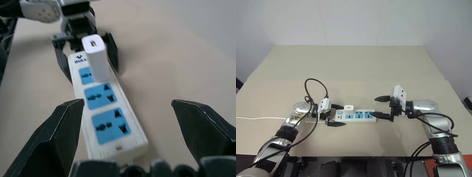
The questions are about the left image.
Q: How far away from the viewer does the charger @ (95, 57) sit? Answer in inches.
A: 6.6
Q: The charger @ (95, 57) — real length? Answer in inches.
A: 2.4
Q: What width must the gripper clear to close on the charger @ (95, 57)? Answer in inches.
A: 0.9
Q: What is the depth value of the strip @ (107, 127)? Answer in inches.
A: 6.2
